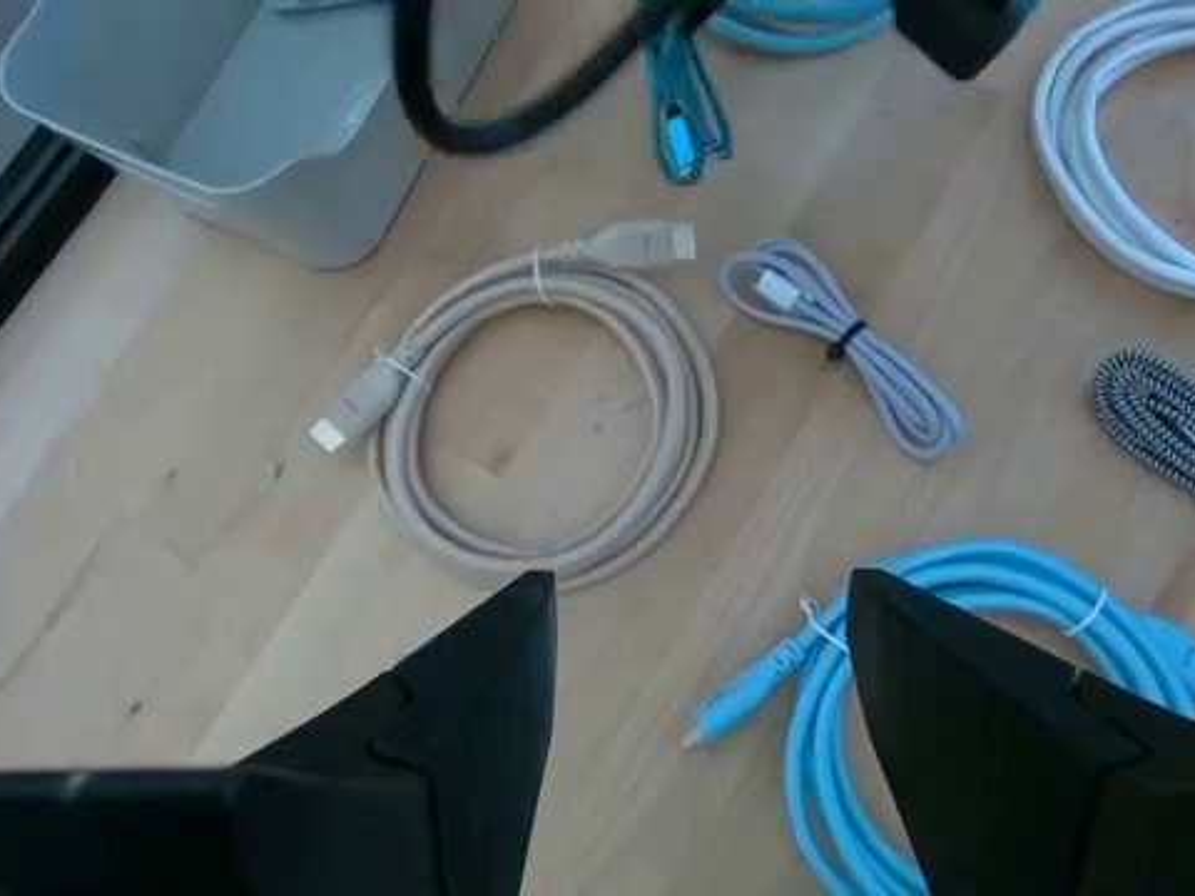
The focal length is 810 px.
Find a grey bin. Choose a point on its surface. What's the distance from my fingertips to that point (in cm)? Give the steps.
Where the fingertips would meet: at (698, 597), depth ≈ 11.0 cm
Grey bin: at (227, 98), depth ≈ 39.3 cm
Forward = object depth - fingertip depth = 39.3 - 11.0 = 28.3 cm
Right of the fingertips ≈ -20.4 cm
Down from the fingertips ≈ -19.5 cm
Distance = √(forward² + right² + down²) = √(28.3² + (-20.4)² + (-19.5)²) = 40.0 cm
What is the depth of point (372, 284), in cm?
36.2
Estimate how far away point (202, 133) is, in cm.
39.0
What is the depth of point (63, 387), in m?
0.373
